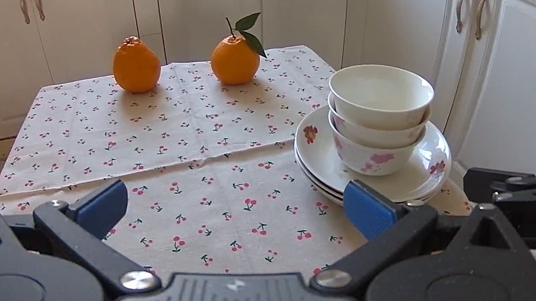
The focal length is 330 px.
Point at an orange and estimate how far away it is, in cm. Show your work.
Pixel: (136, 64)
Edge pixels: (118, 84), (151, 50)
Size in the image = √((151 − 118)² + (84 − 50)²) = 47 px
Actual size ≈ 8.0 cm
Distance from the camera = focal length × actual size / size in the image = 330 × 8.0 / 47 = 56.2 cm
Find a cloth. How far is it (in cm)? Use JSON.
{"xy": [220, 197], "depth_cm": 35.4}
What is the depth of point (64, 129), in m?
0.471
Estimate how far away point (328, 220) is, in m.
0.318
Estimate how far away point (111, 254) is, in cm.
6.9
